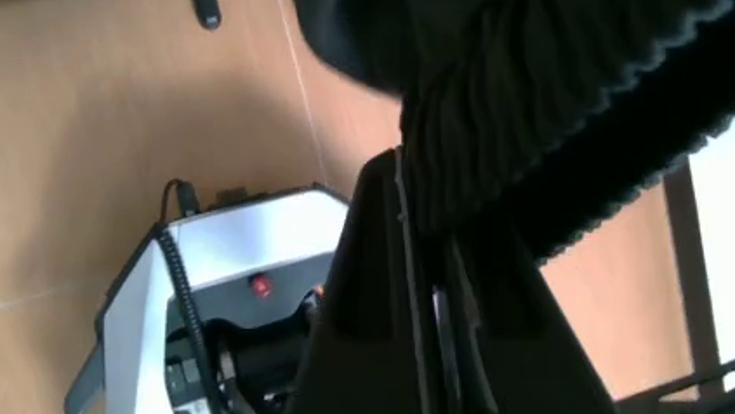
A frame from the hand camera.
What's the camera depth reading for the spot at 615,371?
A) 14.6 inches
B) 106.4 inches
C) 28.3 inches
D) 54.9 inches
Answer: D
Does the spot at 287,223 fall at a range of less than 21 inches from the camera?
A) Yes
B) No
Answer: B
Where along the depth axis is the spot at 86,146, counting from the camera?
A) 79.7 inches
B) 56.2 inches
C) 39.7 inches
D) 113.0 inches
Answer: C
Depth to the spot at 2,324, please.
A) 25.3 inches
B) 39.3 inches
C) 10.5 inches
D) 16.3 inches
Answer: B
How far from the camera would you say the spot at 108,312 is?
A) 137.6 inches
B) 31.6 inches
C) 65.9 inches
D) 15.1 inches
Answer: B
